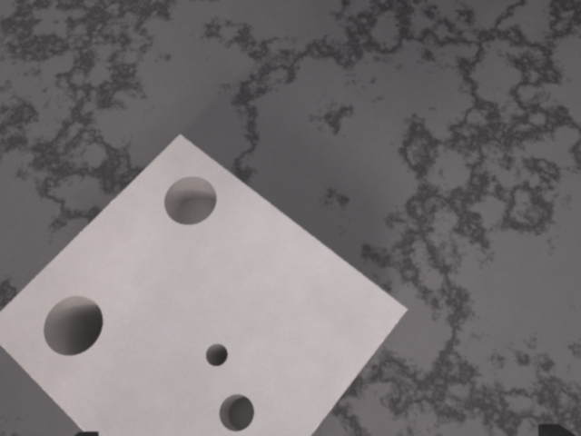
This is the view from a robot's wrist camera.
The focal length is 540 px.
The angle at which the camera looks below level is 69 deg.
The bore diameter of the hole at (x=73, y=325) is 0.023 meters.
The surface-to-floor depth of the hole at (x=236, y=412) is 0.023 meters.
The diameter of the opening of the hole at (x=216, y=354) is 0.008 meters.
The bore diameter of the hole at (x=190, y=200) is 0.022 meters.
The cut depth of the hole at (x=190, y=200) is 0.022 meters.
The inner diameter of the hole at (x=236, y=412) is 0.013 meters.
